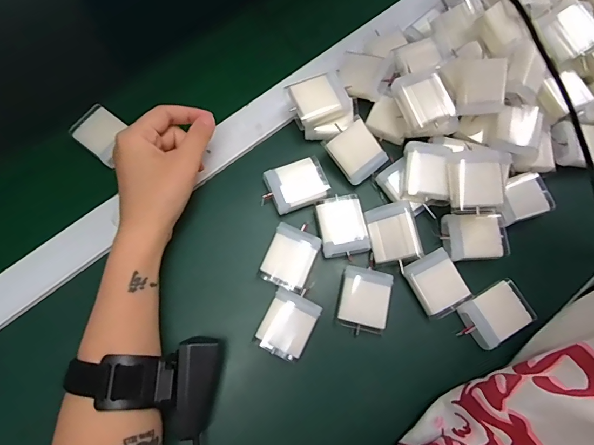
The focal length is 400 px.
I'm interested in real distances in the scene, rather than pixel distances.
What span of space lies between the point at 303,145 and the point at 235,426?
0.258 meters

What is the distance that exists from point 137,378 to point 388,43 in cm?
38.4

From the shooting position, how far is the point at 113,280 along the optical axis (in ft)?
0.963

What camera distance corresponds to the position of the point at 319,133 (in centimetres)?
37.6

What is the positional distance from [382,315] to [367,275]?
3.5cm

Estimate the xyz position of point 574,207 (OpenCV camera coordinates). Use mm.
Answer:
(270, -14, 387)

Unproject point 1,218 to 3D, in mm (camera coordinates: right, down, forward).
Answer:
(-475, -7, 640)

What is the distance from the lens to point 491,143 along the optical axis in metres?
0.371

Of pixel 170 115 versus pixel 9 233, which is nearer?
pixel 170 115

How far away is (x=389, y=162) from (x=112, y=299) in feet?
0.871

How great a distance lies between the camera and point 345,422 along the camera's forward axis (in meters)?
0.337

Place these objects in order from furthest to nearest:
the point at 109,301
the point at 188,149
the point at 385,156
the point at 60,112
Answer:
the point at 60,112
the point at 385,156
the point at 188,149
the point at 109,301

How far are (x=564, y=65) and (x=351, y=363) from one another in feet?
1.135

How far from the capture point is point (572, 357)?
0.259 metres

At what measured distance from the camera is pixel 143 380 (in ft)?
0.915

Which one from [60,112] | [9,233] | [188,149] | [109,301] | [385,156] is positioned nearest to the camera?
[109,301]

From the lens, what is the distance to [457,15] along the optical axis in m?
0.382

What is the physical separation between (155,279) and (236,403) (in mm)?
125

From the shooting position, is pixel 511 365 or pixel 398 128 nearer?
pixel 511 365

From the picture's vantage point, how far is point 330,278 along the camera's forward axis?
0.359 metres

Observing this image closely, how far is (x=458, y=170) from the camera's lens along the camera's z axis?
335mm

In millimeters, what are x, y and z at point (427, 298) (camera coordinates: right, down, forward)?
(111, 65, 339)

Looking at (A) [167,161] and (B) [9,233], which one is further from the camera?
(B) [9,233]
